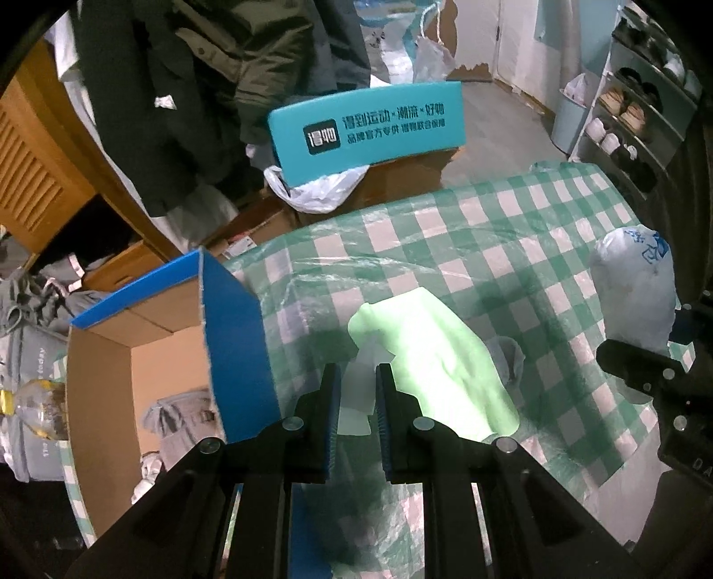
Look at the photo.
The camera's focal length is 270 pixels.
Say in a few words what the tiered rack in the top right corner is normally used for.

Storing shoes

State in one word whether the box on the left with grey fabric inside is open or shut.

Open

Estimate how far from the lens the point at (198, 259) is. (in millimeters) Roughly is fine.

185 mm

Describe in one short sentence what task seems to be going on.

A robot gripper seems to be handling a soft, pale item on a table.

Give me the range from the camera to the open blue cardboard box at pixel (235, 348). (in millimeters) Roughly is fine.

189 mm

